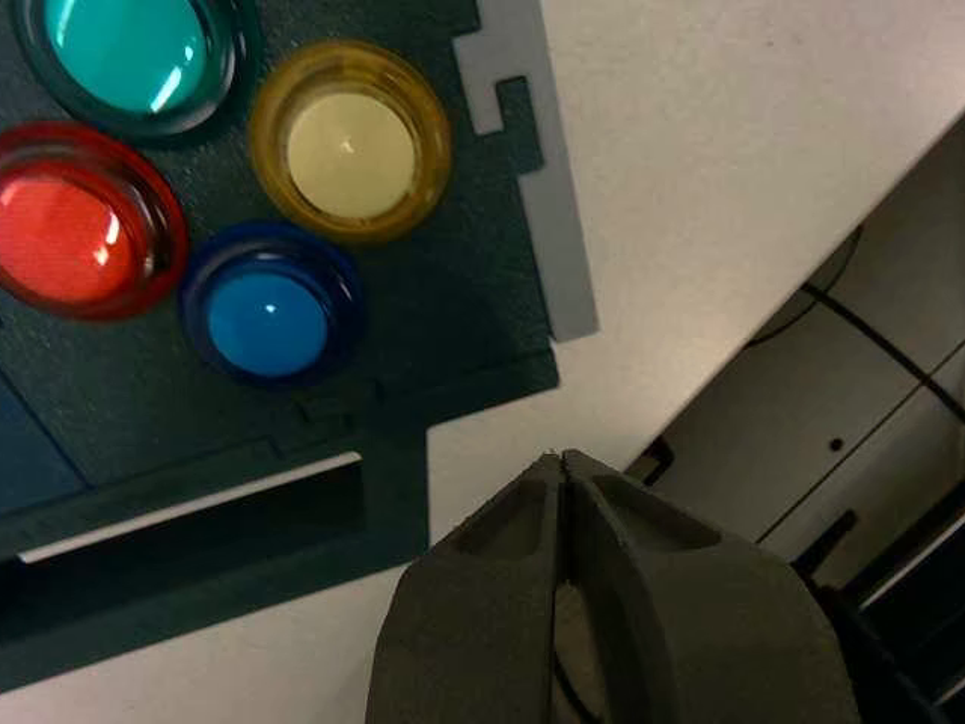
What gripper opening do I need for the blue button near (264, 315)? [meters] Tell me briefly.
The blue button near (264, 315) is roughly 0.021 m across.
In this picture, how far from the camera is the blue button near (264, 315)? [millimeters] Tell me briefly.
The camera is separated from the blue button near (264, 315) by 115 mm.
